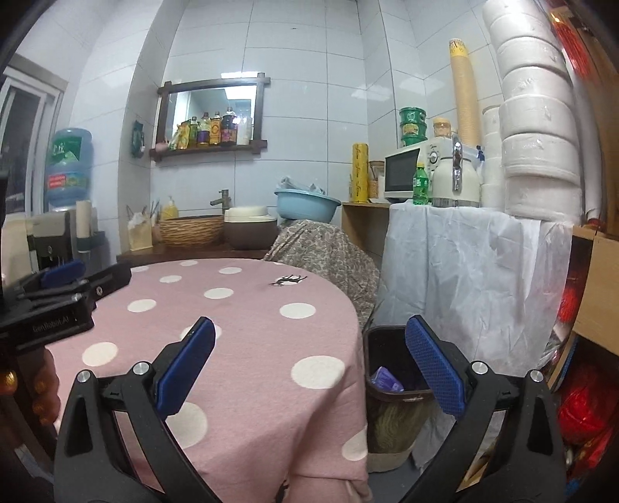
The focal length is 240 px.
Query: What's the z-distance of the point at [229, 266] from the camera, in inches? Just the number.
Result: 29.1
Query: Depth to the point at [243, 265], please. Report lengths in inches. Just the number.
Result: 30.0
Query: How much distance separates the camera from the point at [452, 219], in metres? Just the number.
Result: 0.591
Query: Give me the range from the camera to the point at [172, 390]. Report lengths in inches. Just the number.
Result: 2.5
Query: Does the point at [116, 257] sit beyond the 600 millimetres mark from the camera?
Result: Yes
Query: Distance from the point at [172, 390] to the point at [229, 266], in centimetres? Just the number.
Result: 70.9
